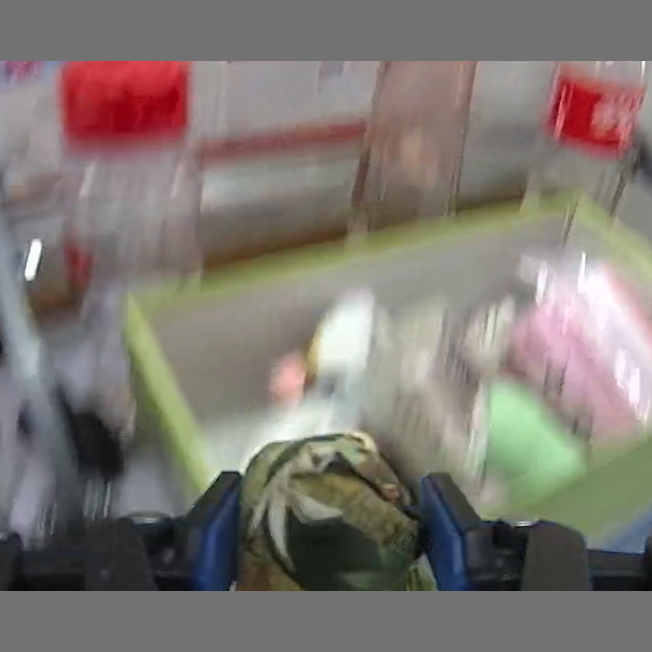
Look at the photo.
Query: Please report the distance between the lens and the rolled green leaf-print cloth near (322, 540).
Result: Looks like 0.125 m.
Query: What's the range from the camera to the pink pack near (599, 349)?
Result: Roughly 0.330 m.
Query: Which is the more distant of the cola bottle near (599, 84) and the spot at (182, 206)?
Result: The cola bottle near (599, 84), I'd say.
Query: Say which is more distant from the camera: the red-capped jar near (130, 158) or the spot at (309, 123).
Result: The spot at (309, 123) is the more distant one.
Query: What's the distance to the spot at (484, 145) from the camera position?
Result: Looks like 0.465 m.
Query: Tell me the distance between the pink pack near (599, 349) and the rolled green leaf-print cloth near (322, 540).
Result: That's roughly 0.247 m.
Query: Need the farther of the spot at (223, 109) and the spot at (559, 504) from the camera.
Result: the spot at (223, 109)
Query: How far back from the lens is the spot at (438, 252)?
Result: Approximately 0.373 m.
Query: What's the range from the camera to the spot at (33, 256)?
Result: About 0.284 m from the camera.
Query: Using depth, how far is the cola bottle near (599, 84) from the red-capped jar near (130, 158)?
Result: Roughly 0.275 m in a straight line.
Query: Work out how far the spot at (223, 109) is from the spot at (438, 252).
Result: ~0.158 m
